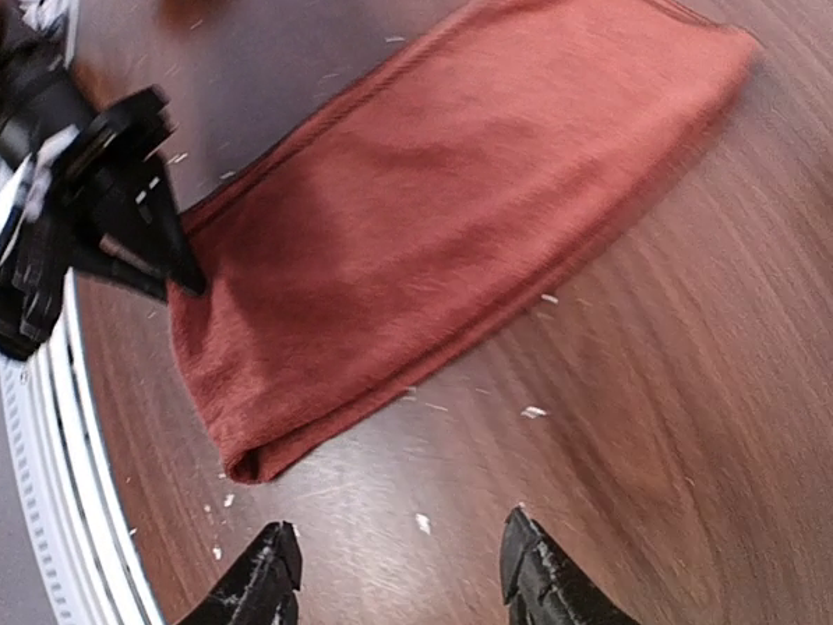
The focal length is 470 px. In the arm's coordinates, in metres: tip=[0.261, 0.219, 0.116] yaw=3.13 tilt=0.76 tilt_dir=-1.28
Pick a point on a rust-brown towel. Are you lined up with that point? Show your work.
Rust-brown towel: pixel (487, 159)
Going straight down, the gripper lands at: (468, 490)
Gap right in the picture ≈ 0.018 m
Gap up in the picture ≈ 0.152 m
Picture right, in the arm's axes = (cos(yaw), sin(yaw)) = (cos(3.13), sin(3.13)) = (-1.000, 0.012)
Picture up, in the arm's axes = (-sin(yaw), cos(yaw)) = (-0.012, -1.000)
Move = gap right · picture right + gap up · picture up = 0.018 · (-1.000, 0.012) + 0.152 · (-0.012, -1.000) = (-0.020, -0.152) m
New position = tip + move = (0.261, 0.219) + (-0.020, -0.152) = (0.241, 0.067) m
Distance to move = √((-0.020)² + (-0.152)²) = 0.153 m
Lined up (within 0.02 m)? 0.153 ≥ 0.02, so no
